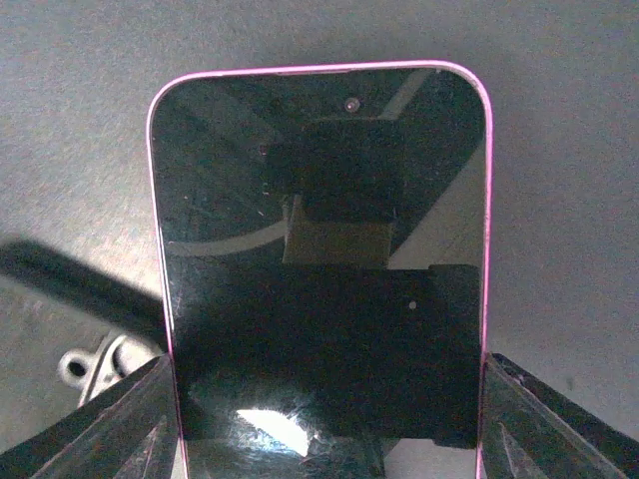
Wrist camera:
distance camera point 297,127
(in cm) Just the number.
8

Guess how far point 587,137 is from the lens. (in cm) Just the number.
10

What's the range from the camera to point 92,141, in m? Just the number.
0.11

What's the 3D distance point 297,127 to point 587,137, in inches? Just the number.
3

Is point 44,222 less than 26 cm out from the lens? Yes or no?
yes

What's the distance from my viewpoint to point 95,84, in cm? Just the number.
11

